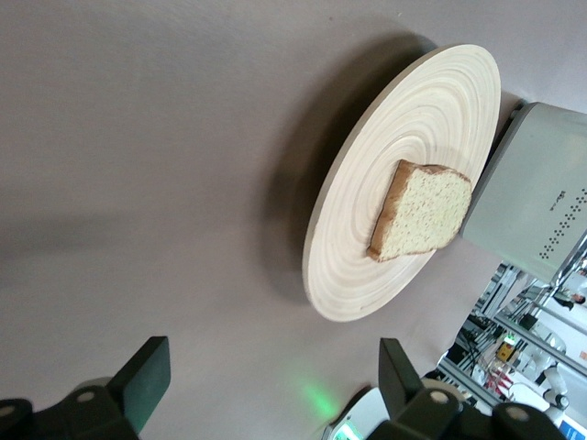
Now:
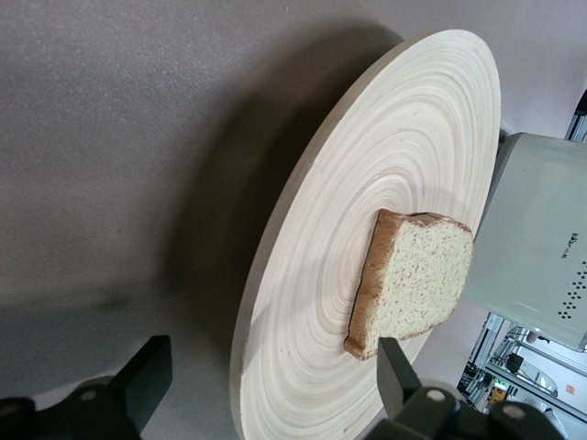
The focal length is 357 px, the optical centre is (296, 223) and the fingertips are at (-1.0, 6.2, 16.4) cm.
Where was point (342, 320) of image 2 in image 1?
[367, 234]
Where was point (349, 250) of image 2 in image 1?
[376, 185]
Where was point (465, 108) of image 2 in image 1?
[471, 90]
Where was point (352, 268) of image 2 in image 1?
[377, 198]
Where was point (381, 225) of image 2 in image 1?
[400, 170]
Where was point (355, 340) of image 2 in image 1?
[374, 249]
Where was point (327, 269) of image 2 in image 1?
[361, 196]
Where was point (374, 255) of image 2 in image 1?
[393, 190]
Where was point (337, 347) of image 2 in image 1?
[362, 252]
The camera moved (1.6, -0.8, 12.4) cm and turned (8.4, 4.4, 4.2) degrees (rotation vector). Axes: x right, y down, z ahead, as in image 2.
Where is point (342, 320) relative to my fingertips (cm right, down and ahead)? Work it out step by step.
In image 1: (367, 234)
Lens distortion: small
Without the rotation = (367, 234) rotated by (-8.4, -4.4, -4.2) degrees = (342, 282)
Shift in y = 282 - 320 = -38 px
Pixels from centre = 282 - 223 = 59 px
Depth = (focal length * move down - pixels from centre * move ahead) / shift = (357 * (-0.8) - 59 * 12.4) / (-38) = (-285.6 - 731.6) / (-38) = -1017.2 / (-38) = 26.8 cm
Right of the camera = (x - centre x) * depth / focal length = (342 - 296) * 26.8 / 357 = 3.5 cm
Down from the camera = (y - centre y) * depth / focal length = (320 - 223) * 26.8 / 357 = 7.3 cm
Offset = (right, down, depth) - fingertips = (3.5, 7.3, 26.8) - (-1.0, 6.2, 16.4) = (4.5, 1.1, 10.4) cm
Would the fingertips close on that exact spot? no
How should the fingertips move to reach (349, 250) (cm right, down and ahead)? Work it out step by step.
In image 1: (376, 185)
Lens distortion: small
Without the rotation = (376, 185) rotated by (-8.4, -4.4, -4.2) degrees = (346, 233)
Shift in y = 233 - 250 = -17 px
Pixels from centre = 233 - 223 = 10 px
Depth = (focal length * move down - pixels from centre * move ahead) / shift = (357 * (-0.8) - 10 * 12.4) / (-17) = (-285.6 - 124) / (-17) = -409.6 / (-17) = 24.1 cm
Right of the camera = (x - centre x) * depth / focal length = (349 - 296) * 24.1 / 357 = 3.6 cm
Down from the camera = (y - centre y) * depth / focal length = (250 - 223) * 24.1 / 357 = 1.8 cm
Offset = (right, down, depth) - fingertips = (3.6, 1.8, 24.1) - (-1.0, 6.2, 16.4) = (4.6, -4.4, 7.7) cm
Would the fingertips close on that exact spot? no
